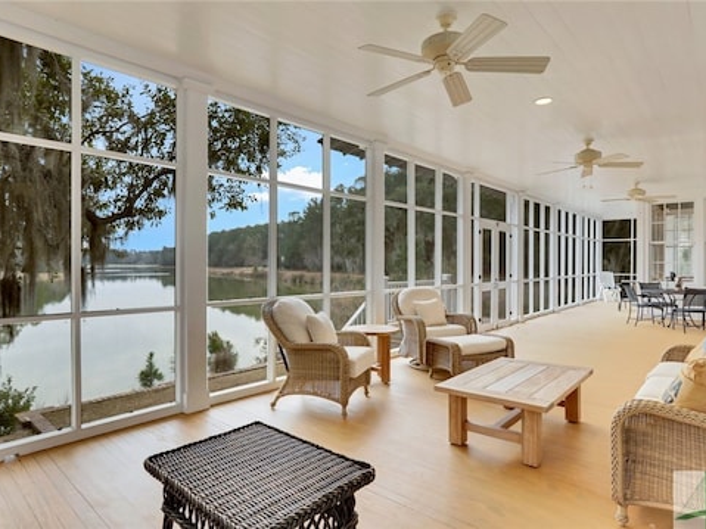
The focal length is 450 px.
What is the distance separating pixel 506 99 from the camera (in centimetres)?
435

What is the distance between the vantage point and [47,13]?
9.29 ft

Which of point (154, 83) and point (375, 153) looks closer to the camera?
point (154, 83)

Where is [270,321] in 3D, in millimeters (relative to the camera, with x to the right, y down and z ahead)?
(-711, 495, 3837)

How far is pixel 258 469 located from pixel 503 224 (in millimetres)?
7939

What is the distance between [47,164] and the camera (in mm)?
3062

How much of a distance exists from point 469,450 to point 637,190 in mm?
7431

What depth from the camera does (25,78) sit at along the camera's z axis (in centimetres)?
298

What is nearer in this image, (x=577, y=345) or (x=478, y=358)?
(x=478, y=358)

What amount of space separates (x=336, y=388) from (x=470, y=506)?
5.09 feet

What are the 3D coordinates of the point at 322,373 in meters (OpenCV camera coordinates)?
(-0.26, 0.91, 3.73)

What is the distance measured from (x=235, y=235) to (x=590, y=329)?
720 cm

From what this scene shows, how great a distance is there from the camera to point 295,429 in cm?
339

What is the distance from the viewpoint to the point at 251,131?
14.4 ft

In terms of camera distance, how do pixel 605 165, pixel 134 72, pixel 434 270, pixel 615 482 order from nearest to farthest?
pixel 615 482 < pixel 134 72 < pixel 605 165 < pixel 434 270

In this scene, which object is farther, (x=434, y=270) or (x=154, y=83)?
(x=434, y=270)

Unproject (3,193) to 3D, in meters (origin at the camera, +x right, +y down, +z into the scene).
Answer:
(-2.29, -0.46, 2.87)

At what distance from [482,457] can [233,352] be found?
7.92 feet

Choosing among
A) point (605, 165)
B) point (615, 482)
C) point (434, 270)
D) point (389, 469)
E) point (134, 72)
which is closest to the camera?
point (615, 482)

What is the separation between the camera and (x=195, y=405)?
374cm

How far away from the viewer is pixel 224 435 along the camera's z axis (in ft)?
6.59

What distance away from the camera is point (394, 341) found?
6077 mm

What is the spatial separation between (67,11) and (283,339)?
2761mm
